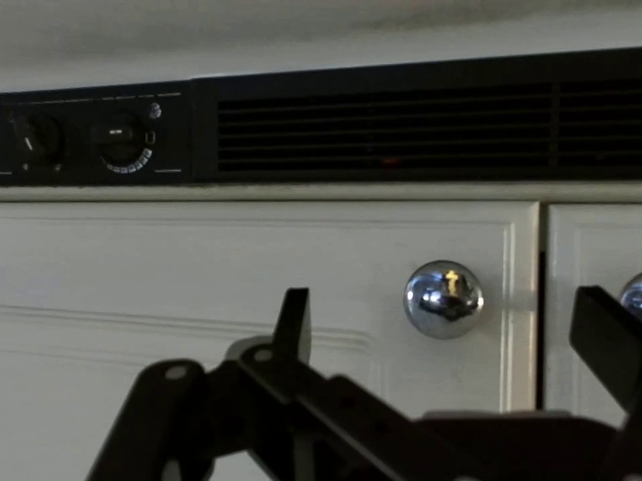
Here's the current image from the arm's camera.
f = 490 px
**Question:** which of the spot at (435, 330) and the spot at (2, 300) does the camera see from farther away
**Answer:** spot at (2, 300)

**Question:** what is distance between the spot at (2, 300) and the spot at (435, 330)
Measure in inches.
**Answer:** 9.7

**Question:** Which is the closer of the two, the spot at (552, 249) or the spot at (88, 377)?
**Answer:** spot at (552, 249)

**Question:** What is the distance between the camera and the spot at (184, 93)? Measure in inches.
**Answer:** 9.7

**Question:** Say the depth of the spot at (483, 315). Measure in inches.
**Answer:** 8.1

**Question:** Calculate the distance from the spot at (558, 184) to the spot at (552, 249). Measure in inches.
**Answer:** 1.1

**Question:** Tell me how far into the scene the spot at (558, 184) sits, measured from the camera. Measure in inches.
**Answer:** 7.7

